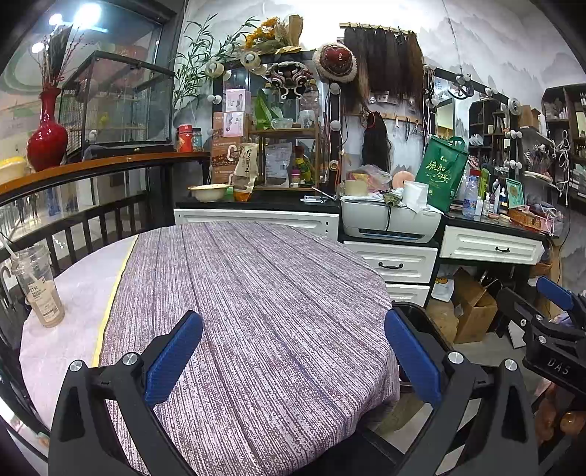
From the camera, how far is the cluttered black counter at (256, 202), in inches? Around 37.9 inches
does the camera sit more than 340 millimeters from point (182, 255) Yes
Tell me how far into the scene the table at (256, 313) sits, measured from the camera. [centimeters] Around 31.2 centimeters
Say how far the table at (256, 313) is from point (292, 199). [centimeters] Around 74.4 centimeters
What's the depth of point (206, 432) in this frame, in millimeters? Around 131 millimeters
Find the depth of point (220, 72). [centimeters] Around 107.3 centimeters
